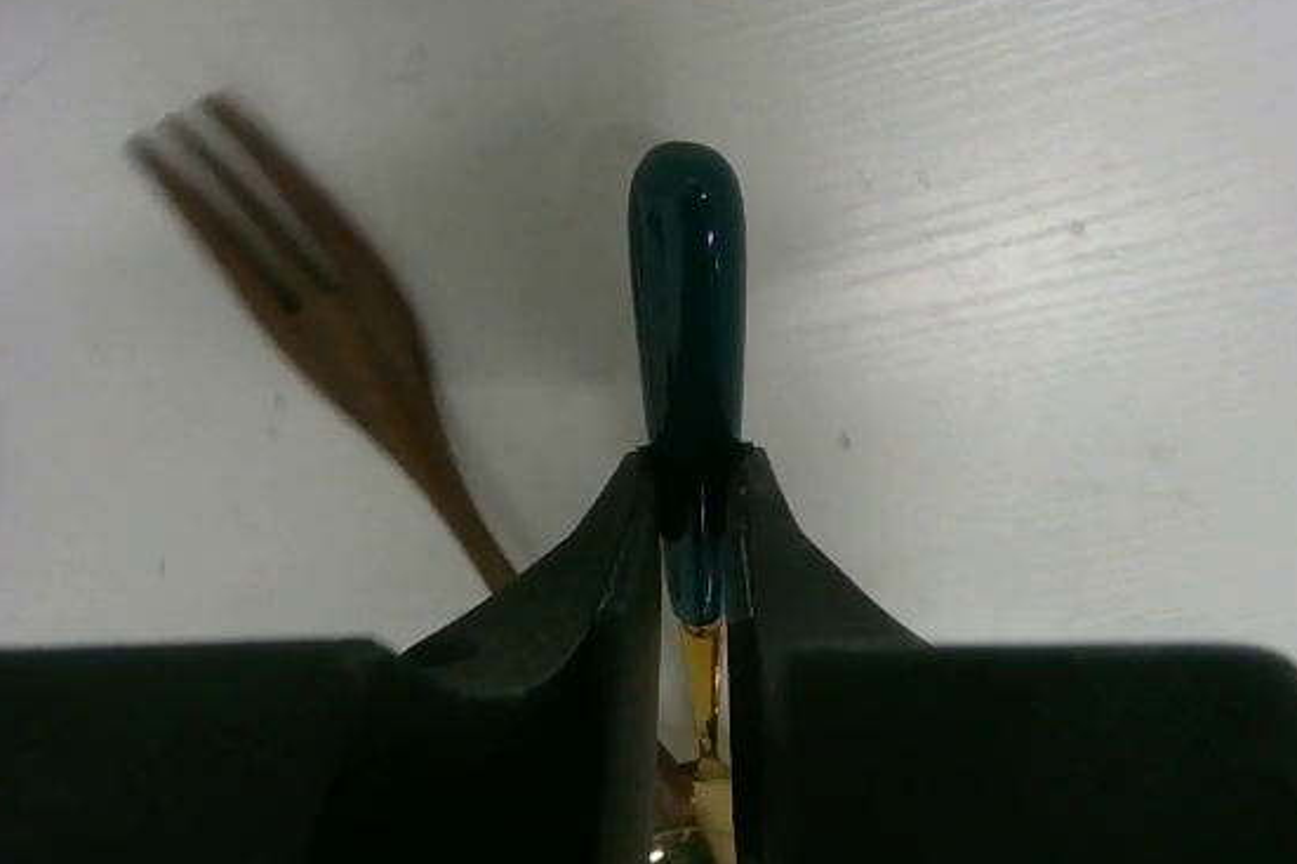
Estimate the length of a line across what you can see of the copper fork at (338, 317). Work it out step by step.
True size ≈ 7.8 cm
Edge pixels: (185, 112), (464, 485)
Size in pixels = sqrt((464 - 185)^2 + (485 - 112)^2) = 466 px
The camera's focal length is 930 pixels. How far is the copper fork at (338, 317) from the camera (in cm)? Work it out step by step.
Distance from the camera = focal length * true size / size in pixels = 930 * 7.8 / 466 = 15.6 cm
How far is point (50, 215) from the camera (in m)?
0.147
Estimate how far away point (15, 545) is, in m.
0.180
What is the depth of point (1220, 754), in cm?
3.1
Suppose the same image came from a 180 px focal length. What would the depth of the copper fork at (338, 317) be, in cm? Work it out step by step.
Distance from the camera = focal length * true size / size in pixels = 180 * 7.8 / 466 = 3.0 cm
